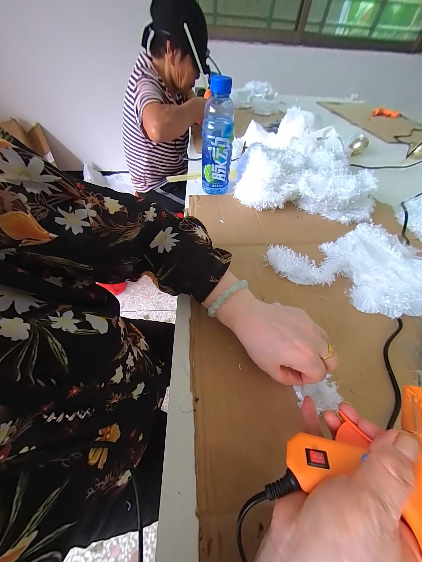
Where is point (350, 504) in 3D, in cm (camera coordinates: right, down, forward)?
(8.5, 13.6, 11.0)

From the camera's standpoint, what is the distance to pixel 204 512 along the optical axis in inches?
6.60

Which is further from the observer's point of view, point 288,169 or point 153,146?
point 153,146

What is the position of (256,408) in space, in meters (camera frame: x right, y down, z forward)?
(0.053, 0.148, 0.210)

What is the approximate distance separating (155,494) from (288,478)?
0.317 meters

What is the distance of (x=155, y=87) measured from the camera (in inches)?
24.78

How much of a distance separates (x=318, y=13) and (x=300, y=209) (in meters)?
2.530

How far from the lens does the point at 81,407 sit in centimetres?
18.4

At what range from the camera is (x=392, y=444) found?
0.124m

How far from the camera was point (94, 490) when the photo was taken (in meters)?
0.179

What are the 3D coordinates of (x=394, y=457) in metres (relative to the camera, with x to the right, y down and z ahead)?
(0.122, 0.117, 0.120)

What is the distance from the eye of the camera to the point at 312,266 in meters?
0.311

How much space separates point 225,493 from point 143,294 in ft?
3.748

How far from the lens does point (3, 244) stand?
0.135 m

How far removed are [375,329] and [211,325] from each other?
256 millimetres

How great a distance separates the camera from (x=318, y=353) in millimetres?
185

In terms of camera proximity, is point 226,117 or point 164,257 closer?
point 164,257

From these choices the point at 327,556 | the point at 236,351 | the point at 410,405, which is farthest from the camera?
the point at 236,351

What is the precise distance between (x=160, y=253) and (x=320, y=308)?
0.266 m

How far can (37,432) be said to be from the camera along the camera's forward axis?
0.494ft

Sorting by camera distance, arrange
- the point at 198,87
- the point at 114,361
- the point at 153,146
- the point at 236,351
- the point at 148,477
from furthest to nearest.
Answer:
the point at 198,87 → the point at 153,146 → the point at 148,477 → the point at 236,351 → the point at 114,361

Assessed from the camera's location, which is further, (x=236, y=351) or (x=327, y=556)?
(x=236, y=351)

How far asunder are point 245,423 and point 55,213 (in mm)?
281
